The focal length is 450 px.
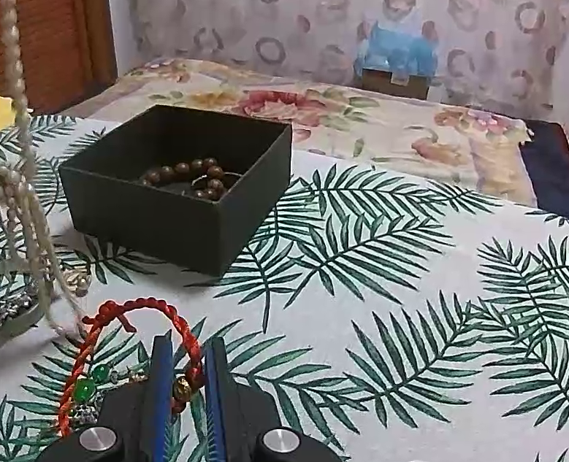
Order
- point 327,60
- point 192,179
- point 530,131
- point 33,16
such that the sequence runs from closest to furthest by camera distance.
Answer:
point 192,179
point 33,16
point 530,131
point 327,60

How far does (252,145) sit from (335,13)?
6.213ft

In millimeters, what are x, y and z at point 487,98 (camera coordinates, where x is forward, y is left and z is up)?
(1945, -1000, 623)

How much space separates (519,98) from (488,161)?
3.559 ft

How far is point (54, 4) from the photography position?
111.2 cm

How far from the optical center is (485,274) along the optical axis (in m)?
0.298

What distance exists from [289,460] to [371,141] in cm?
113.5

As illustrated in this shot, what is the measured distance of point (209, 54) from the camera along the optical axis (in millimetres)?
2209

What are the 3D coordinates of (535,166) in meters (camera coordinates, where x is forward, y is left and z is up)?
(1.103, -0.708, 0.177)

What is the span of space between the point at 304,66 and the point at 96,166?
199.0 cm

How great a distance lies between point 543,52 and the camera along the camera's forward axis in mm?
1744

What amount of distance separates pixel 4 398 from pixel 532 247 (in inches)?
15.01

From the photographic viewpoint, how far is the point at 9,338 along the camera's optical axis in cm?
22.6

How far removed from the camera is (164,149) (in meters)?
0.389

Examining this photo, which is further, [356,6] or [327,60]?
[327,60]

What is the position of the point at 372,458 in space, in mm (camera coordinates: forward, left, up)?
(189, -45, -104)

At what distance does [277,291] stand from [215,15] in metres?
2.152

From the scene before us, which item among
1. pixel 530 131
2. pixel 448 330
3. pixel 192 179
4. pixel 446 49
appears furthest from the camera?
pixel 446 49

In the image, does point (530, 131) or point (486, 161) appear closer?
point (486, 161)

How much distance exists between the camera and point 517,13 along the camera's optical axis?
1695 mm

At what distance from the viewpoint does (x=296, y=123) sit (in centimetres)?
121.3

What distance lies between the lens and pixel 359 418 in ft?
0.679

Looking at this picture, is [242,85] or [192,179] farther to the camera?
[242,85]
